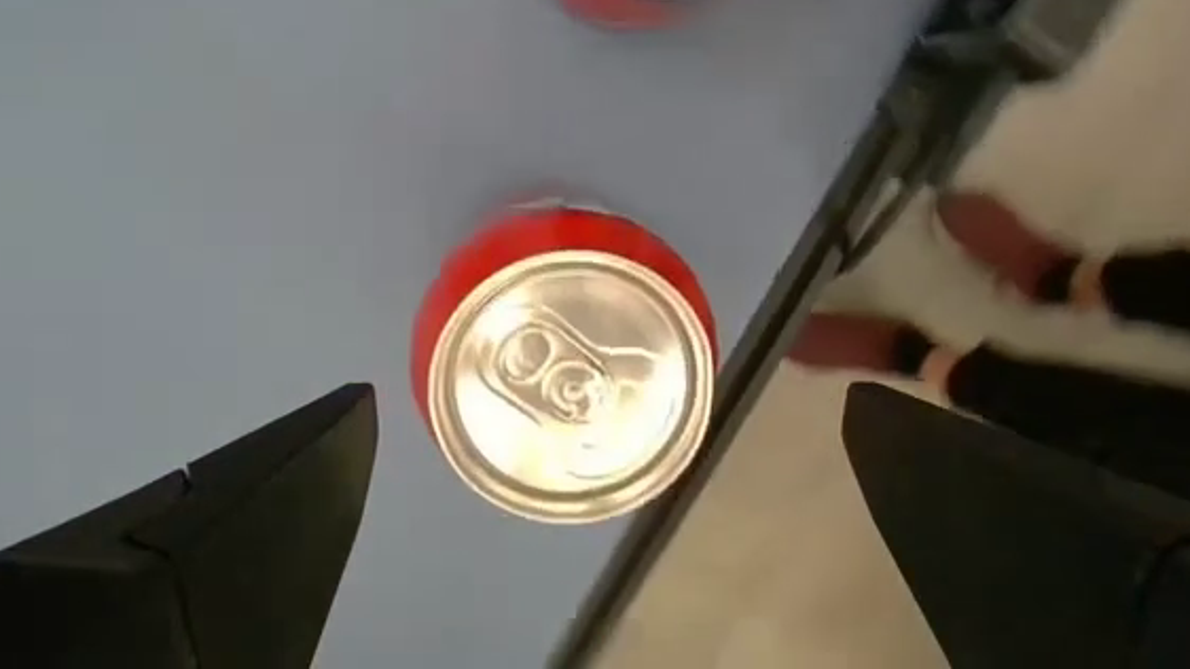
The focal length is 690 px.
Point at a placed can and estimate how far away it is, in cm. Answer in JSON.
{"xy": [564, 354], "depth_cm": 12.7}
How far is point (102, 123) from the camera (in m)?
0.22
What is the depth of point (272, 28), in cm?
21.8
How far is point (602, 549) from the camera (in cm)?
27.7
